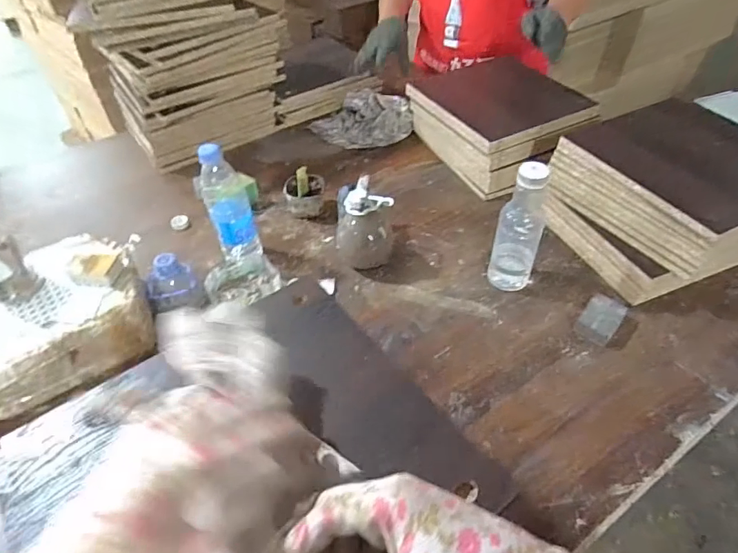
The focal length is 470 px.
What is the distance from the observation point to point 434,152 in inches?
40.89

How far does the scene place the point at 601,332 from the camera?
67.6 centimetres

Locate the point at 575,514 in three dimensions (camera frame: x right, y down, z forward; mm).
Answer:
(228, 263, 523)

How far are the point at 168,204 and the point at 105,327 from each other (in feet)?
1.238

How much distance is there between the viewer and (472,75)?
104.8 cm

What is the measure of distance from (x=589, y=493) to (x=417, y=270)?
39.6 cm

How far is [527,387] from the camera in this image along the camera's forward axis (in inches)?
25.17

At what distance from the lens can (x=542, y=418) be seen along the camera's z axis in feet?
1.979

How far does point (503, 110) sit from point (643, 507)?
1130mm

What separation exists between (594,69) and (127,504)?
2343mm

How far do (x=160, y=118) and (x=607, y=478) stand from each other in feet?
3.124

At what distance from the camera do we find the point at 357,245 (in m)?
0.762

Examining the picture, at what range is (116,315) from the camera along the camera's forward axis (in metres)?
0.631

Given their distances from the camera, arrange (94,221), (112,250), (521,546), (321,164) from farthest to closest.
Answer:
(321,164), (94,221), (112,250), (521,546)

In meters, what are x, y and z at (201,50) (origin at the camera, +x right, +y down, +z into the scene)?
(-0.310, -0.417, 0.875)

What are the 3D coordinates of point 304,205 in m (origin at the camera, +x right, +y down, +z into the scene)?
(-0.119, -0.131, 0.871)

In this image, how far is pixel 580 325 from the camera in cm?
68.9

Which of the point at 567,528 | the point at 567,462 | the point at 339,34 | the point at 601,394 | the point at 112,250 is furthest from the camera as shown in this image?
the point at 339,34

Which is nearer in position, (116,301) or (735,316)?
(116,301)

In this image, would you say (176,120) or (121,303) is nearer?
(121,303)

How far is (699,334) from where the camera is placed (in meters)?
0.712

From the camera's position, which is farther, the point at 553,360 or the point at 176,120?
the point at 176,120

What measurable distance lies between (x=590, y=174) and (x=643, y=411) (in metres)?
0.364
